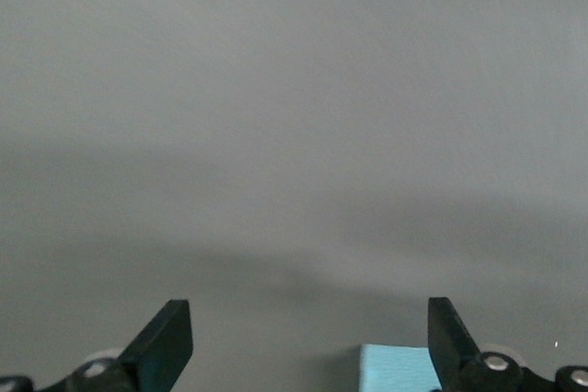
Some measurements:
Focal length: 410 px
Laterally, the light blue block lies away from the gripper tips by 5.1 cm to the right.
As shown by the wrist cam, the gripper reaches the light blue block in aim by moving down.
